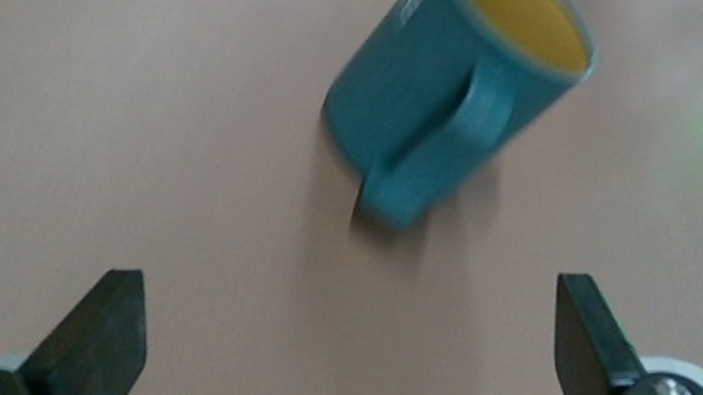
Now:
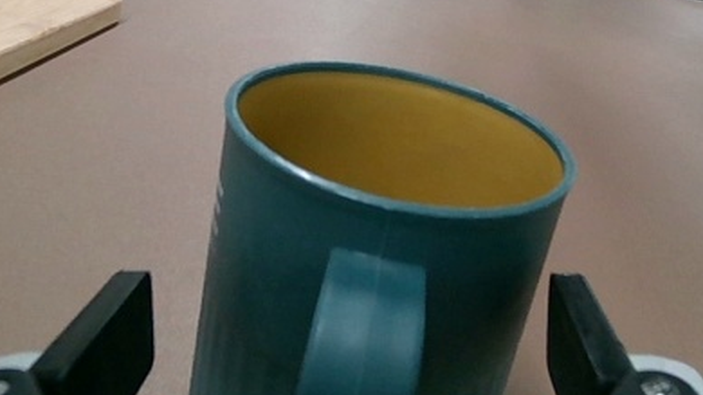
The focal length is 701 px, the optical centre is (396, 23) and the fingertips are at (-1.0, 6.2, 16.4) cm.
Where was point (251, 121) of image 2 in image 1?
out of view
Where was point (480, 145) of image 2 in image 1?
[553, 19]
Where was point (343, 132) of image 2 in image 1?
out of view
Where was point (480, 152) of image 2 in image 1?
[551, 23]
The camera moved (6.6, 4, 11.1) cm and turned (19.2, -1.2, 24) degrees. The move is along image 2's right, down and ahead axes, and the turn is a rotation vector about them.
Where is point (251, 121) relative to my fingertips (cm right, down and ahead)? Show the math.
In image 1: out of view, so can't triangulate
Estimated depth ≈ 15.9 cm
Right of the camera = (x − centre x) × depth ÷ focal length = (251 − 396) × 15.9 ÷ 701 = -3.3 cm
Down from the camera = (y − centre y) × depth ÷ focal length = (121 − 23) × 15.9 ÷ 701 = 2.2 cm
From the fingertips = (right, down, depth) − fingertips = (-3.3, 2.2, 15.9) − (-1.0, 6.2, 16.4) = (-2.3, -4.0, -0.5) cm
Would closing now pinch that exact spot? no
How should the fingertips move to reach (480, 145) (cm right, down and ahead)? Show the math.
In image 1: (553, 19)
Lens distortion: small
Without the rotation = (553, 19) rotated by (-19.2, 1.2, -24) degrees = (609, 184)
Disparity in x = 609 − 480 = 129 px
Pixels from centre = 609 − 396 = 213 px
Depth = (focal length × move right − pixels from centre × move ahead) ÷ disparity = (701 × 6.6 − 213 × 11.1) ÷ 129 = (4626.6 − 2364.3) ÷ 129 = 2262.3 ÷ 129 = 17.5 cm
Right of the camera = (x − centre x) × depth ÷ focal length = (480 − 396) × 17.5 ÷ 701 = 2.1 cm
Down from the camera = (y − centre y) × depth ÷ focal length = (145 − 23) × 17.5 ÷ 701 = 3.0 cm
From the fingertips = (right, down, depth) − fingertips = (2.1, 3.0, 17.5) − (-1.0, 6.2, 16.4) = (3.1, -3.2, 1.1) cm
Would closing now pinch that exact spot? no
